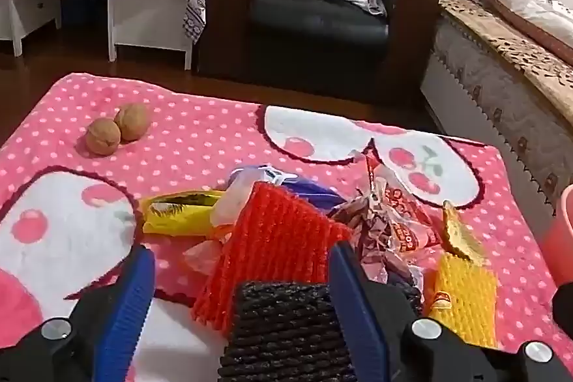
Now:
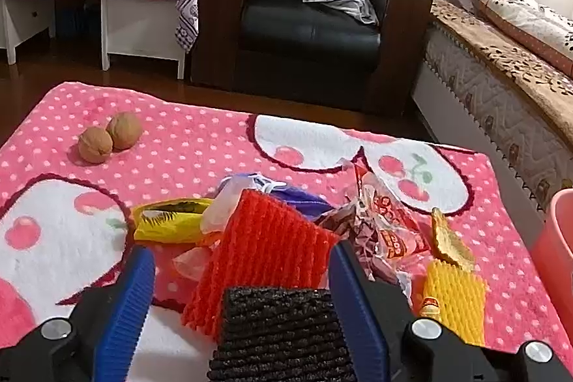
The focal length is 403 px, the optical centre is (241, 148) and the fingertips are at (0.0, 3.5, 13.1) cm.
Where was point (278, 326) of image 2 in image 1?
[291, 322]
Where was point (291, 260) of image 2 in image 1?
[303, 254]
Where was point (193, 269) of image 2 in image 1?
[203, 263]
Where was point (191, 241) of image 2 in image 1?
[201, 234]
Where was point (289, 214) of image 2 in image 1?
[302, 206]
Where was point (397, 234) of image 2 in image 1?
[409, 227]
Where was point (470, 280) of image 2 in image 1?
[482, 275]
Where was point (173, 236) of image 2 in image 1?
[182, 229]
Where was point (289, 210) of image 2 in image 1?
[302, 202]
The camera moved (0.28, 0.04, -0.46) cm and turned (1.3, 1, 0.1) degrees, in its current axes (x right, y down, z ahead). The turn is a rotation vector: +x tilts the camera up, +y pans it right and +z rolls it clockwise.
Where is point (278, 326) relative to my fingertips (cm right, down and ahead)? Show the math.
Match in image 1: (291, 322)
Lens distortion: too large to triangulate
Depth by eye ≈ 17.8 cm
Right of the camera ≈ 1.8 cm
Down from the camera ≈ 8.5 cm
Offset = (right, down, depth) - fingertips = (1.8, 8.5, 17.8) - (0.0, 3.5, 13.1) = (1.8, 5.0, 4.7) cm
Is that point where the fingertips would close? no
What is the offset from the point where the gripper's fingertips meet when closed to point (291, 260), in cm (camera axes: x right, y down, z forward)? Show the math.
Match in image 1: (303, 254)
Lens distortion: small
Without the rotation = (303, 254) rotated by (-1.3, -1, -0.1) degrees = (296, 263)
Shift in x = 296 - 291 = 5 px, too small to triangulate
Depth by eye ≈ 20.4 cm
Right of the camera = (x - centre x) * depth / focal length = (291 - 241) * 20.4 / 403 = 2.5 cm
Down from the camera = (y - centre y) * depth / focal length = (260 - 148) * 20.4 / 403 = 5.7 cm
Offset = (right, down, depth) - fingertips = (2.5, 5.7, 20.4) - (0.0, 3.5, 13.1) = (2.5, 2.2, 7.3) cm
Is that point where the fingertips would close? no
